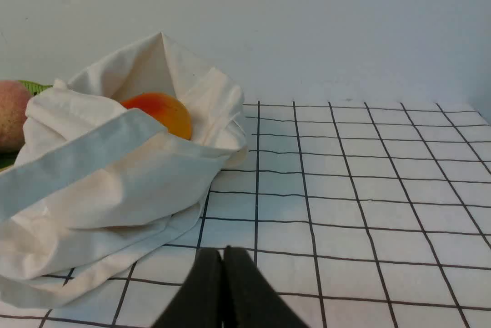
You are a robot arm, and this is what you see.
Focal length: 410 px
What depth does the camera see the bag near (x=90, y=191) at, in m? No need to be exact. 0.30
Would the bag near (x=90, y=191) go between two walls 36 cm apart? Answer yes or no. yes
